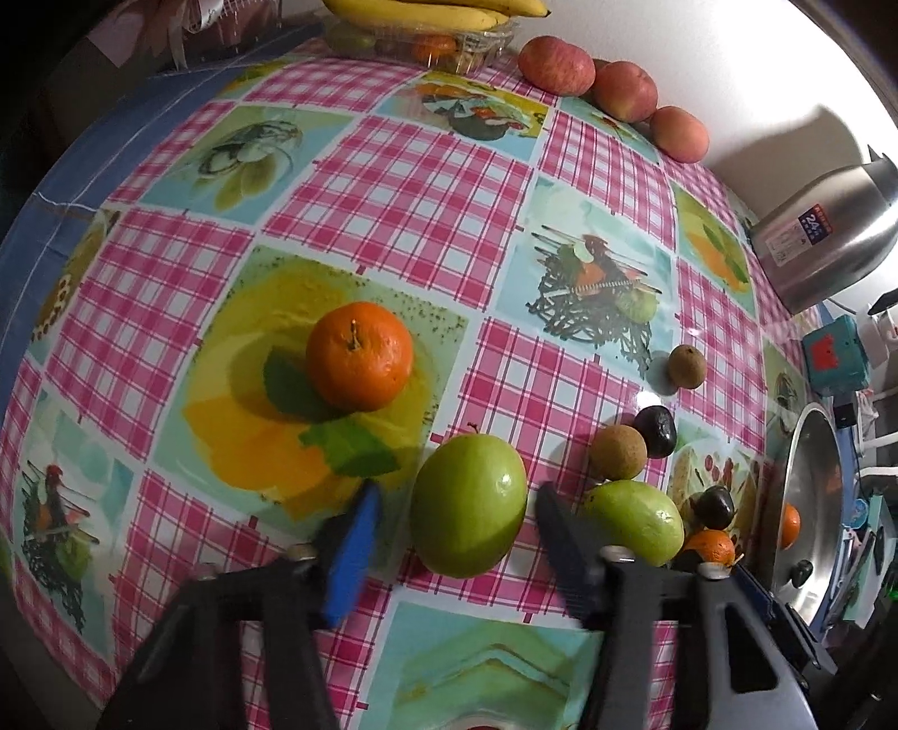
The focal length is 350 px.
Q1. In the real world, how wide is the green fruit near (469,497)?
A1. Maybe 0.036 metres.

